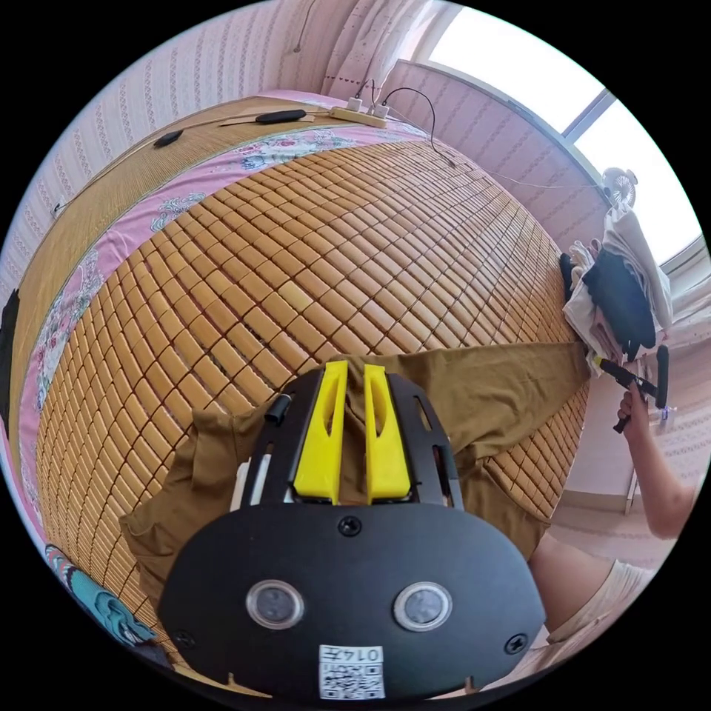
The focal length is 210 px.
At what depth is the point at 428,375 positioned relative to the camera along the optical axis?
21.0cm

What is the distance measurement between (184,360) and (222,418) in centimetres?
7.6

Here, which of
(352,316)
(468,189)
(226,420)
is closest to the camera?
(226,420)

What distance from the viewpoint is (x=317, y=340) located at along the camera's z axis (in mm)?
202

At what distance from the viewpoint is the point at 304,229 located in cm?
23.0

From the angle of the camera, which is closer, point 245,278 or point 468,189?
point 245,278

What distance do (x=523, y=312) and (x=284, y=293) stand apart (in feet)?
1.256

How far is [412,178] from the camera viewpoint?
1.076ft

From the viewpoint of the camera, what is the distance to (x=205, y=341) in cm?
17.4

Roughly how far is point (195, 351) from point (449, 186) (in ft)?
1.925

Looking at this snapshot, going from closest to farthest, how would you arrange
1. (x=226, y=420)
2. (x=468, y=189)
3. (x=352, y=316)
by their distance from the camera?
(x=226, y=420) < (x=352, y=316) < (x=468, y=189)

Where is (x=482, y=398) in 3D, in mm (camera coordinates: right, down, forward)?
(147, 43, 224)

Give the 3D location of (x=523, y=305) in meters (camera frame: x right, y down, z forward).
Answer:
(0.296, -0.103, 0.303)

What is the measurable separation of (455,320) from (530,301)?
0.748 ft

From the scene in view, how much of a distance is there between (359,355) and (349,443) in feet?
0.279

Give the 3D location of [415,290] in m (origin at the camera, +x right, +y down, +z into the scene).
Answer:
(0.069, -0.089, 0.245)

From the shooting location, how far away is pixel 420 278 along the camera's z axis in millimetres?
252

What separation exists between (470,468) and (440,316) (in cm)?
18.1

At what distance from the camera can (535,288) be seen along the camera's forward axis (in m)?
0.334

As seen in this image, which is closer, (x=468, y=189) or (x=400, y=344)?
(x=400, y=344)

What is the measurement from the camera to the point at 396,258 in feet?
0.825

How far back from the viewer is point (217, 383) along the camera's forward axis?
0.169 metres

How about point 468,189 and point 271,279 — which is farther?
point 468,189
